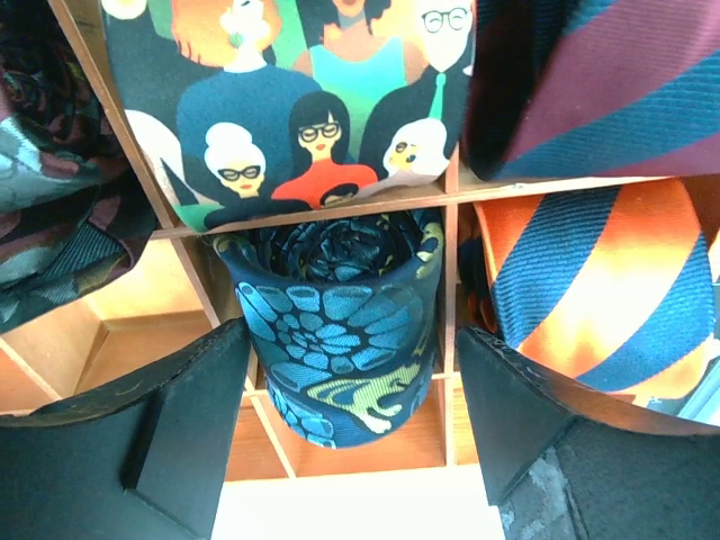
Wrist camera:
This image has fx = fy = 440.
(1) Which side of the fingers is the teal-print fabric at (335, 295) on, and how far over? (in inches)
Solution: 0.2 in left.
